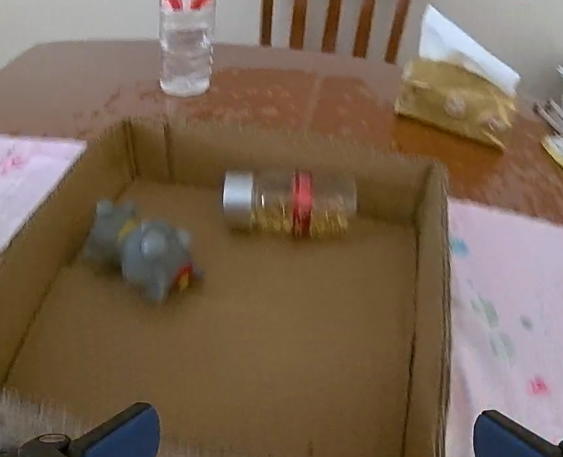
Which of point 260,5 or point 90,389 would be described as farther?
point 260,5

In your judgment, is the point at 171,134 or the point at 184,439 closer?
the point at 184,439

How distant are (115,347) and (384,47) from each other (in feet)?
3.647

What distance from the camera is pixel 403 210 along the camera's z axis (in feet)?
1.204

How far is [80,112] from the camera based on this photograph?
51.1cm

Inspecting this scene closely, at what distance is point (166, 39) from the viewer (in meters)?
0.499

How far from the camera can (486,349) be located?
0.301 meters

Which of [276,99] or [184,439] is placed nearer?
[184,439]

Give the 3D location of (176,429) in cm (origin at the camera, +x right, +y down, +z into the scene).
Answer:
(-5.8, 10.5, 24.0)

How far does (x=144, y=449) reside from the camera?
0.370ft

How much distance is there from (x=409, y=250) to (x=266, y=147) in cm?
13.0

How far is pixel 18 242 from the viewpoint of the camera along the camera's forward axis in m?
0.260

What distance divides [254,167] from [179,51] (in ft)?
0.730

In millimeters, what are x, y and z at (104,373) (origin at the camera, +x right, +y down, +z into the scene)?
(-104, 81, 261)

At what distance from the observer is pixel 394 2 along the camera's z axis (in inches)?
43.53

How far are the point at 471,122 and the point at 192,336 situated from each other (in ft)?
1.241

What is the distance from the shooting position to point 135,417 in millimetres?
111
